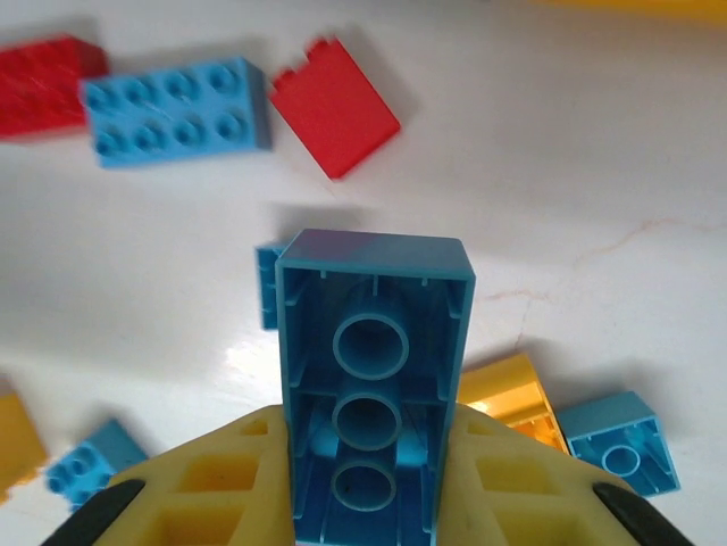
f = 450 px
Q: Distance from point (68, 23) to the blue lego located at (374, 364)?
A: 7.6 inches.
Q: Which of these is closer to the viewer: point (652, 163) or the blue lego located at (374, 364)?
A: The blue lego located at (374, 364).
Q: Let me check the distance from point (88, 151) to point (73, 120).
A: 0.9 inches.
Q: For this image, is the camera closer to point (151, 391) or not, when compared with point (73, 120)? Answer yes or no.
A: No.
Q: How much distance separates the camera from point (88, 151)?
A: 7.4 inches.
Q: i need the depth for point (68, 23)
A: 7.0 inches.
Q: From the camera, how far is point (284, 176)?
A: 7.0 inches.
